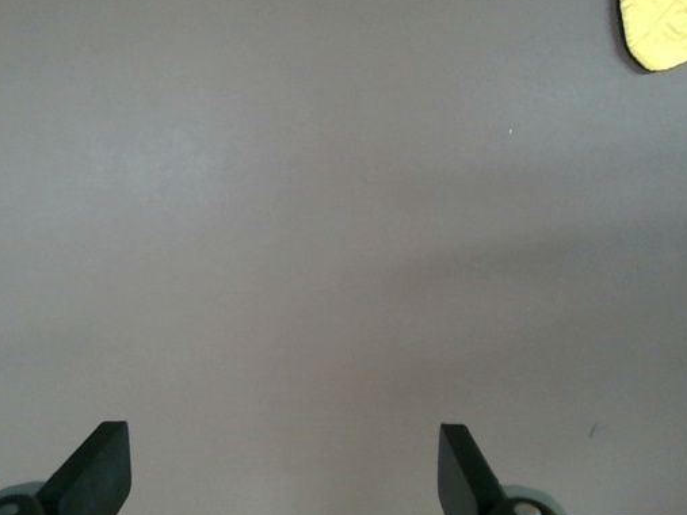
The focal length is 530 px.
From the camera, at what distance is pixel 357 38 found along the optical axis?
578mm

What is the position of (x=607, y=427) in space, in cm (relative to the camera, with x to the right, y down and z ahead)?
(32.1, 20.7, 65.3)

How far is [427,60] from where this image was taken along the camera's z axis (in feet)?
1.91

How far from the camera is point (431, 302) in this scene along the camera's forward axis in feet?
2.05

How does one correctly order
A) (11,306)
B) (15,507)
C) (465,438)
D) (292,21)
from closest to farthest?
(15,507)
(465,438)
(292,21)
(11,306)

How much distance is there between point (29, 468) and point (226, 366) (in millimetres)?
293

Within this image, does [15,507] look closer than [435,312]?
Yes

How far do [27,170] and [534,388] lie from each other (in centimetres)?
65.4

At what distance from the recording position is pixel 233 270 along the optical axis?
611mm

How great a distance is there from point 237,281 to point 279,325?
2.86 inches

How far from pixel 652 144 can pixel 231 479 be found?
637 mm

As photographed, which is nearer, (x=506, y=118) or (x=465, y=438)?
(x=465, y=438)

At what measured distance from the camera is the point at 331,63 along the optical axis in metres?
0.58

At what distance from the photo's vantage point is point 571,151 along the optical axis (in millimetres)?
602

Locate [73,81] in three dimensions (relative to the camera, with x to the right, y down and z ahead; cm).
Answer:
(-30.6, -19.9, 57.7)

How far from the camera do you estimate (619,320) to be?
2.076ft

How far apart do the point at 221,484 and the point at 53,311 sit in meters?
0.30

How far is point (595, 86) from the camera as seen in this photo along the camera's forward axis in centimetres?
59.2

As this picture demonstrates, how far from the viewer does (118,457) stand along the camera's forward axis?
5.56 inches

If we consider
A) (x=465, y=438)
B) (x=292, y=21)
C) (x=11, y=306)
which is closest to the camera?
(x=465, y=438)

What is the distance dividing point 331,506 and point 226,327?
26.4cm

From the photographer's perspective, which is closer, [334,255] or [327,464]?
[334,255]

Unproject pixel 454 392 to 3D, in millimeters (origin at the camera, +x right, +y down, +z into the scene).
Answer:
(133, 163, 641)
